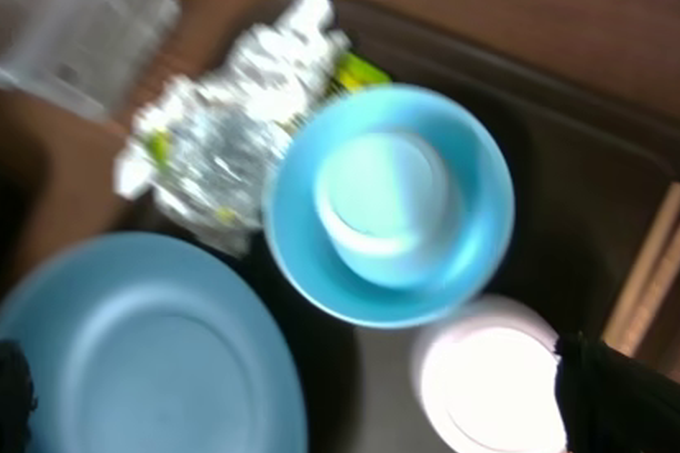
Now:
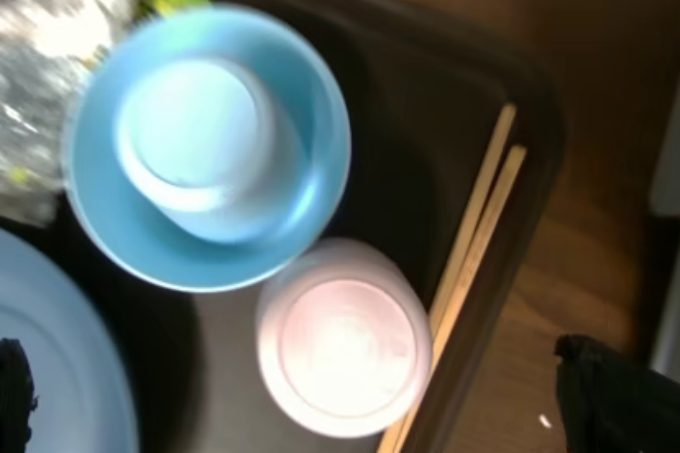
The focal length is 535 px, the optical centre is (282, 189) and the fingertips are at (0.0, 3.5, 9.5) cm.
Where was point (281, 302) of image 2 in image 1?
[440, 344]
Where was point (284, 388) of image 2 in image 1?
[444, 419]
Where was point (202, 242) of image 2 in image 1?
[371, 284]
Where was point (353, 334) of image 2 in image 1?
[510, 379]
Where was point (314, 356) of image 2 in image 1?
[471, 394]
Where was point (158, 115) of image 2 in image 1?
[350, 174]
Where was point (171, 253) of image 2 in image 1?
[344, 290]
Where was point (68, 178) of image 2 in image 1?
[267, 218]
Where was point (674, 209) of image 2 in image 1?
out of view
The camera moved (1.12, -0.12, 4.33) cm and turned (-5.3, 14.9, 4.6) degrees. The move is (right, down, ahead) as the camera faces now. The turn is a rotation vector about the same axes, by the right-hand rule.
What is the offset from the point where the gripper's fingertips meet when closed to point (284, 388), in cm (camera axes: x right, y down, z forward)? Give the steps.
Same point in image 1: (444, 419)
Lens distortion: small
Corrected for the turn = (444, 419) rotated by (5.3, -14.9, -4.6) degrees = (312, 346)
Parallax in y = 346 - 388 = -42 px
Pixels from centre = 346 - 189 = 157 px
Depth = (focal length * move down - pixels from centre * move ahead) / parallax = (535 * (-0.12) - 157 * 4.33) / (-42) = (-64.2 - 679.81) / (-42) = -744.01 / (-42) = 17.7 cm
Right of the camera = (x - centre x) * depth / focal length = (284 - 282) * 17.7 / 535 = 0.1 cm
Down from the camera = (y - centre y) * depth / focal length = (388 - 189) * 17.7 / 535 = 6.6 cm
From the fingertips = (right, down, depth) - fingertips = (0.1, 6.6, 17.7) - (0.0, 3.5, 9.5) = (0.1, 3.1, 8.2) cm
Between the fingers? no
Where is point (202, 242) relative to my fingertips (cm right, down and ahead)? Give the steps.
Same point in image 1: (371, 284)
Lens distortion: small
Corrected for the turn = (371, 284) rotated by (5.3, -14.9, -4.6) degrees = (236, 231)
Parallax in x = 236 - 202 = 34 px
Pixels from centre = 236 - 282 = -46 px
Depth = (focal length * move right - pixels from centre * move ahead) / parallax = (535 * 1.12 - (-46) * 4.33) / 34 = (599.2 - (-199.18)) / 34 = 798.38 / 34 = 23.5 cm
Right of the camera = (x - centre x) * depth / focal length = (202 - 282) * 23.5 / 535 = -3.5 cm
Down from the camera = (y - centre y) * depth / focal length = (242 - 189) * 23.5 / 535 = 2.3 cm
From the fingertips = (right, down, depth) - fingertips = (-3.5, 2.3, 23.5) - (0.0, 3.5, 9.5) = (-3.5, -1.2, 14.0) cm
Between the fingers? no
